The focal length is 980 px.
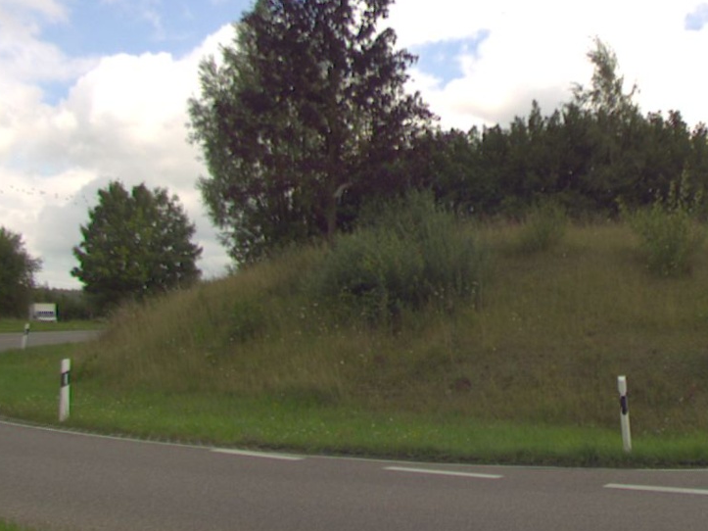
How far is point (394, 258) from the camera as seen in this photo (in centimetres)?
2151

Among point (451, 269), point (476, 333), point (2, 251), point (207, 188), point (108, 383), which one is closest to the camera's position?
point (476, 333)

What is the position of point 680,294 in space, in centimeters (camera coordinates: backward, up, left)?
(-1979, -59, -679)

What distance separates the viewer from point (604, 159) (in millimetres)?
31952

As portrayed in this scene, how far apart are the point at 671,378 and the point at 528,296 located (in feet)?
14.9

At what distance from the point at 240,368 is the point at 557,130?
16.8 m

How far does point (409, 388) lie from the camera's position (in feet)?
59.2

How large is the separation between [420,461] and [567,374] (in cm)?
587

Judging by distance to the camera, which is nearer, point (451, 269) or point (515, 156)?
point (451, 269)

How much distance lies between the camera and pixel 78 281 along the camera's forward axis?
7688 centimetres

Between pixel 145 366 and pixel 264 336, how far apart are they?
11.5 ft

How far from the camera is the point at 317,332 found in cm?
2131

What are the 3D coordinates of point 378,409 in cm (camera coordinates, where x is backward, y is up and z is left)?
(-1752, -251, -47)

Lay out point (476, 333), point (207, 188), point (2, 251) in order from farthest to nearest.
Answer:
1. point (2, 251)
2. point (207, 188)
3. point (476, 333)

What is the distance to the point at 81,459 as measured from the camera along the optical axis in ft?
40.3

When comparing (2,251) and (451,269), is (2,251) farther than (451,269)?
Yes

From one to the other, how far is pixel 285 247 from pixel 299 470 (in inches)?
909

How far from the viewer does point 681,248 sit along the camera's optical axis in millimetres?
20614

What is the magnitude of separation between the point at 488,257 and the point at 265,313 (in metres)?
5.28

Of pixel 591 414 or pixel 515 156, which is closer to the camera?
pixel 591 414

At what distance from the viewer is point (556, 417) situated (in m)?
16.1

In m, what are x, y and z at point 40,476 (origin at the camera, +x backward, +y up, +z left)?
(-10.55, -2.17, 3.27)

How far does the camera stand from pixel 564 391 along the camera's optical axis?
55.5ft
